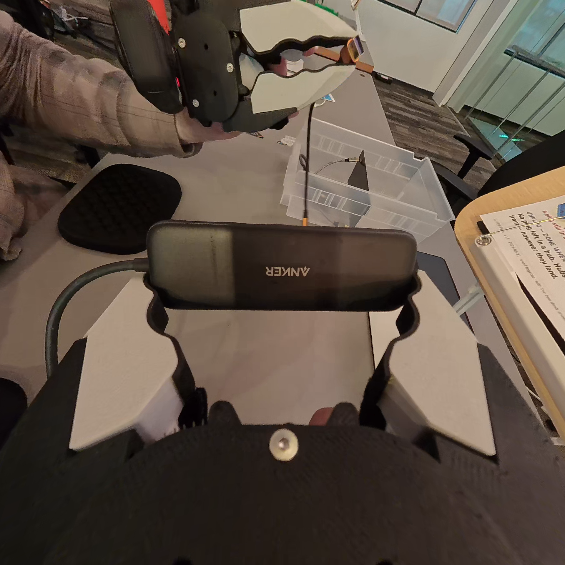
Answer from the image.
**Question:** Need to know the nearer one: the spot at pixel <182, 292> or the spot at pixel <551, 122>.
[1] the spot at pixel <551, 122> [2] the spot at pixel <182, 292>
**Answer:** 2

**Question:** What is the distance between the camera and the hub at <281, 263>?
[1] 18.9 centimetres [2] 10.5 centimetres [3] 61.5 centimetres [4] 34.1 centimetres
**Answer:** 2

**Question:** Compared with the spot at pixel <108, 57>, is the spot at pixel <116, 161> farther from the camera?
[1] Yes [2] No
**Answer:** 2

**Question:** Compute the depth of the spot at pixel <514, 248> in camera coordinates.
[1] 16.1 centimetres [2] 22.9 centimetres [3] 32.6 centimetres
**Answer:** 2

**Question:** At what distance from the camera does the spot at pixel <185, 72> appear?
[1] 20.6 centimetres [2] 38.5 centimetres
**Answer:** 1

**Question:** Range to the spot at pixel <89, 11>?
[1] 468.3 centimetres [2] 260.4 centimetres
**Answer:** 2

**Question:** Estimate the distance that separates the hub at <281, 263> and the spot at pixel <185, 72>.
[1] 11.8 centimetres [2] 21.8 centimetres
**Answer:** 2

